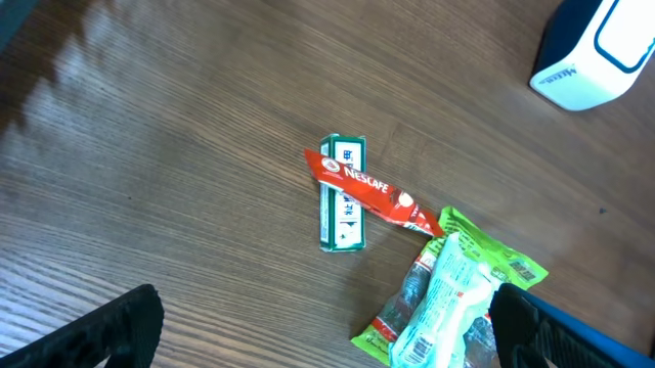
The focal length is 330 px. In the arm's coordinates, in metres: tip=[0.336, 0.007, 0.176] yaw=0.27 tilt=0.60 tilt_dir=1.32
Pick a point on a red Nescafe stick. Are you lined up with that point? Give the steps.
Red Nescafe stick: at (369, 191)
Where the gripper would land, going straight down: (252, 237)
Offset right in the picture ≈ 0.092 m
Offset up in the picture ≈ 0.039 m
Picture right, in the arm's axes = (cos(yaw), sin(yaw)) = (cos(0.27), sin(0.27)) = (0.964, 0.267)
Picture up, in the arm's axes = (-sin(yaw), cos(yaw)) = (-0.267, 0.964)
Move = offset right × picture right + offset up × picture up = 0.092 × (0.964, 0.267) + 0.039 × (-0.267, 0.964) = (0.078, 0.062) m
Goal = tip + move = (0.336, 0.007) + (0.078, 0.062) = (0.414, 0.069) m
Distance to move = √(0.078² + 0.062²) = 0.100 m
Lined up (within 0.02 m)? 0.100 ≥ 0.02, so no
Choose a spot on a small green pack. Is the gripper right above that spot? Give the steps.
Small green pack: at (343, 204)
Where the gripper would land, going straight down: (252, 237)
Offset right in the picture ≈ 0.069 m
Offset up in the picture ≈ 0.028 m
Picture right, in the arm's axes = (cos(yaw), sin(yaw)) = (cos(0.27), sin(0.27)) = (0.964, 0.267)
Picture up, in the arm's axes = (-sin(yaw), cos(yaw)) = (-0.267, 0.964)
Move = offset right × picture right + offset up × picture up = 0.069 × (0.964, 0.267) + 0.028 × (-0.267, 0.964) = (0.059, 0.045) m
Goal = tip + move = (0.336, 0.007) + (0.059, 0.045) = (0.395, 0.052) m
Distance to move = √(0.059² + 0.045²) = 0.074 m
Lined up (within 0.02 m)? 0.074 ≥ 0.02, so no
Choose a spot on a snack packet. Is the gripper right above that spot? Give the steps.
Snack packet: at (449, 296)
Where the gripper would land, going straight down: (252, 237)
Offset right in the picture ≈ 0.156 m
Offset up in the picture ≈ -0.047 m
Picture right, in the arm's axes = (cos(yaw), sin(yaw)) = (cos(0.27), sin(0.27)) = (0.964, 0.267)
Picture up, in the arm's axes = (-sin(yaw), cos(yaw)) = (-0.267, 0.964)
Move = offset right × picture right + offset up × picture up = 0.156 × (0.964, 0.267) + (-0.047) × (-0.267, 0.964) = (0.163, -0.004) m
Goal = tip + move = (0.336, 0.007) + (0.163, -0.004) = (0.499, 0.003) m
Distance to move = √(0.163² + (-0.004)²) = 0.163 m
Lined up (within 0.02 m)? 0.163 ≥ 0.02, so no
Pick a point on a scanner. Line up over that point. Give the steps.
Scanner: at (593, 51)
Where the gripper would land, going straight down: (252, 237)
Offset right in the picture ≈ 0.322 m
Offset up in the picture ≈ 0.184 m
Picture right, in the arm's axes = (cos(yaw), sin(yaw)) = (cos(0.27), sin(0.27)) = (0.964, 0.267)
Picture up, in the arm's axes = (-sin(yaw), cos(yaw)) = (-0.267, 0.964)
Move = offset right × picture right + offset up × picture up = 0.322 × (0.964, 0.267) + 0.184 × (-0.267, 0.964) = (0.261, 0.263) m
Goal = tip + move = (0.336, 0.007) + (0.261, 0.263) = (0.597, 0.270) m
Distance to move = √(0.261² + 0.263²) = 0.371 m
Lined up before moving (within 0.02 m)? 0.371 ≥ 0.02, so no
